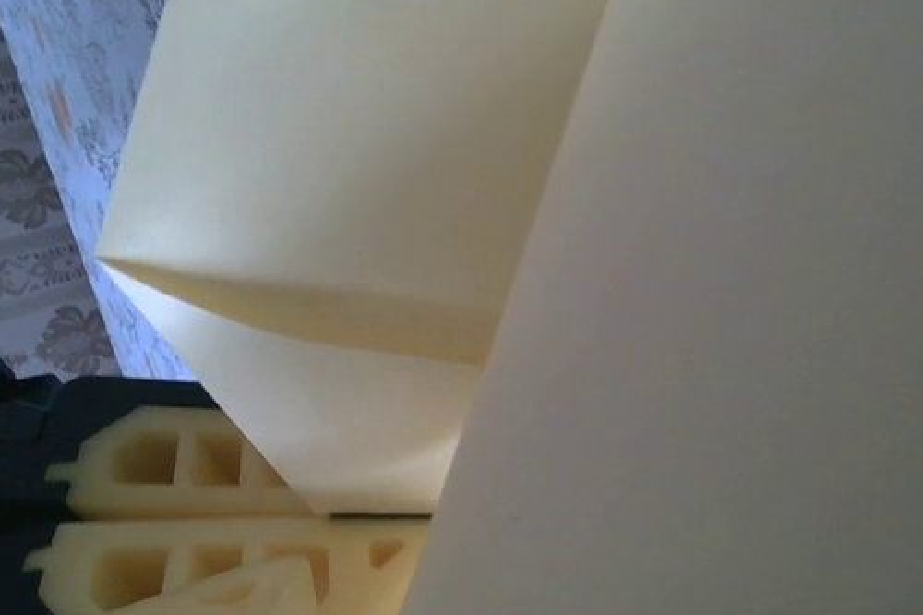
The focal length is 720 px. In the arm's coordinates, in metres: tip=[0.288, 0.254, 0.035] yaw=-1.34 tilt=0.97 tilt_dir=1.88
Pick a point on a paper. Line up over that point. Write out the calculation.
Paper: pixel (370, 56)
Where the gripper would land: (608, 504)
Offset right in the image ≈ -0.010 m
Offset up in the image ≈ 0.065 m
Image right, in the arm's axes = (cos(yaw), sin(yaw)) = (cos(-1.34), sin(-1.34)) = (0.229, -0.973)
Image up, in the arm's axes = (-sin(yaw), cos(yaw)) = (0.973, 0.229)
Move = offset right × image right + offset up × image up = -0.010 × (0.229, -0.973) + 0.065 × (0.973, 0.229) = (0.061, 0.025) m
Goal = tip + move = (0.288, 0.254) + (0.061, 0.025) = (0.349, 0.279) m
Length of the move = √(0.061² + 0.025²) = 0.066 m
Lined up to begin with (within 0.02 m)? 0.066 ≥ 0.02, so no
